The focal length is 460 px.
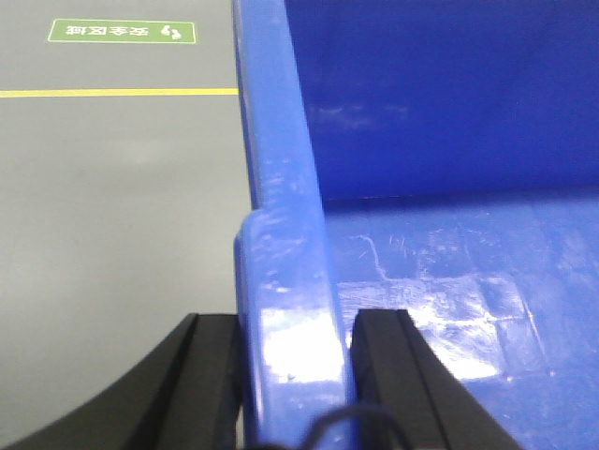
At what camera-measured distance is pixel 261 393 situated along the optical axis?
0.090 m

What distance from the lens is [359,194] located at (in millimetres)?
422

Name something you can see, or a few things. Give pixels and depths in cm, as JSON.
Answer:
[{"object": "blue bin", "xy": [280, 234], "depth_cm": 11.2}]

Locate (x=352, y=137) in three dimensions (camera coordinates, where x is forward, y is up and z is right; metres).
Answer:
(0.293, 0.043, 0.040)

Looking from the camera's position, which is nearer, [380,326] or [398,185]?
[380,326]

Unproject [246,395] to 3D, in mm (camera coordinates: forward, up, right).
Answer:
(96, -39, -9)

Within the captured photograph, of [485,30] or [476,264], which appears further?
[476,264]

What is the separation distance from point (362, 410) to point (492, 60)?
21.5cm

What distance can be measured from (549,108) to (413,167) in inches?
3.89

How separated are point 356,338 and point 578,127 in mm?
324

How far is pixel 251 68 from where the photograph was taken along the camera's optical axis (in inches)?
5.75

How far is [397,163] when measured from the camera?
1.137ft

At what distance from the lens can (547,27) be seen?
0.235 m

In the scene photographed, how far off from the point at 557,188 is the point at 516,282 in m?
0.214

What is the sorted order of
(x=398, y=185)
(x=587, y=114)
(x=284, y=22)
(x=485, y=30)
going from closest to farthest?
(x=284, y=22), (x=485, y=30), (x=587, y=114), (x=398, y=185)

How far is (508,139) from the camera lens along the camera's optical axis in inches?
13.24

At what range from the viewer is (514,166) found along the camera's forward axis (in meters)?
0.401

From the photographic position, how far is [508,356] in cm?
30.0
